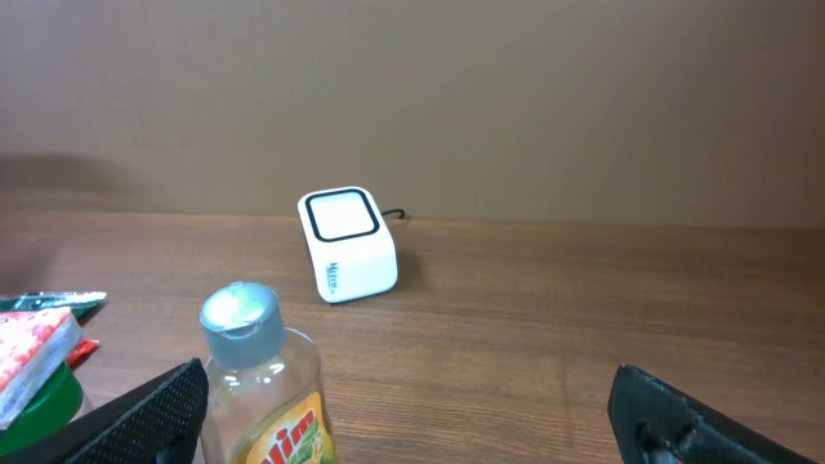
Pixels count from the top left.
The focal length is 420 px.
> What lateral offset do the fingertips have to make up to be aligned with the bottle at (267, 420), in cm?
Left 6.1 centimetres.
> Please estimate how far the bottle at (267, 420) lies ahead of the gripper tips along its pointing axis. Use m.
0.058 metres.
